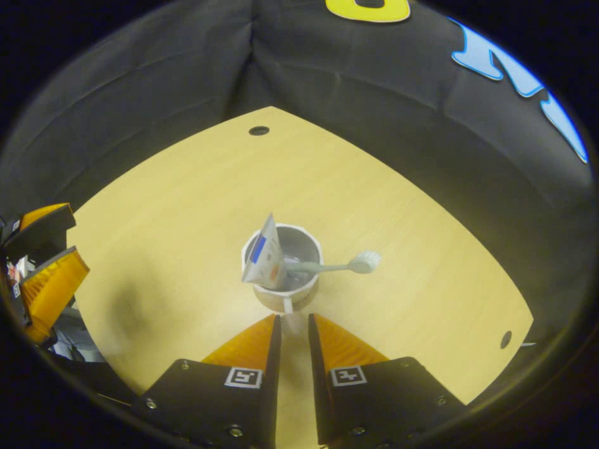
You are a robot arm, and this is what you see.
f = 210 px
The distance from the surface at column 231, row 133 to the surface at column 142, row 321 is 51cm.
When the surface at column 142, row 321 and the surface at column 368, row 174 are compared by distance to the camera, the closer is the surface at column 142, row 321.
Between the surface at column 406, row 146 and the surface at column 415, row 258, the one lying at greater depth is the surface at column 406, row 146.
From where the picture was taken, the surface at column 231, row 133 is about 46cm away.
Measured from the camera, the surface at column 435, row 227 is 32cm away.
Measured from the camera, the surface at column 406, row 113 is 32cm away.
